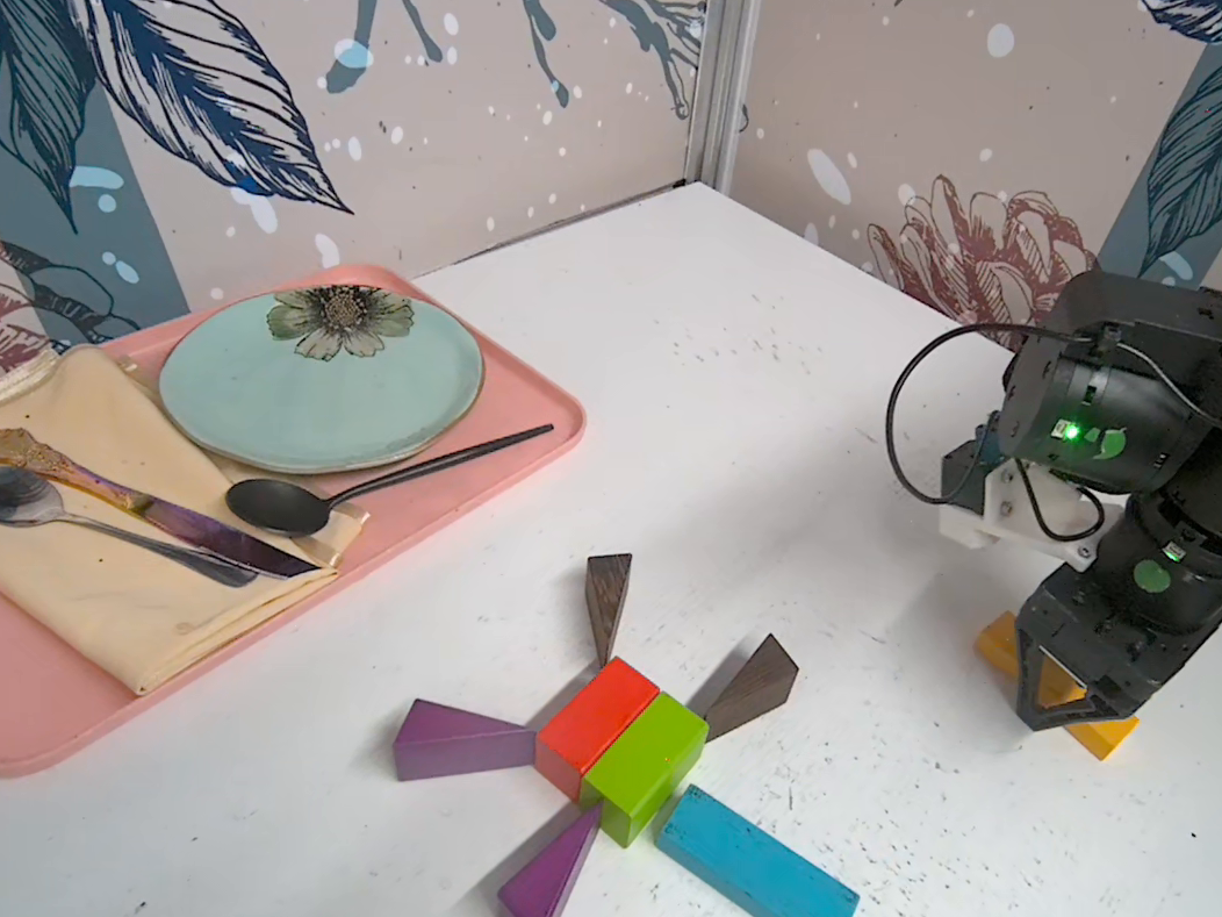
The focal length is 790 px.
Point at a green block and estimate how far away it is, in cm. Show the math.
Position in the image: (637, 778)
Opposite edges: (601, 817), (691, 712)
Apparent span = sqrt((691 - 601)^2 + (817 - 712)^2) = 138 px
Real span: about 6.3 cm
Depth = focal length * real span / apparent span = 790 * 6.3 / 138 = 36.1 cm
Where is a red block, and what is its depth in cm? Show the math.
Position in the image: (598, 715)
Opposite edges: (549, 780), (632, 668)
Apparent span = sqrt((632 - 549)^2 + (780 - 668)^2) = 139 px
Real span: about 6.4 cm
Depth = focal length * real span / apparent span = 790 * 6.4 / 139 = 36.4 cm
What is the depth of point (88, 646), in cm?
37.0
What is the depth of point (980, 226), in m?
0.752
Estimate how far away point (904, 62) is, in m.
0.728
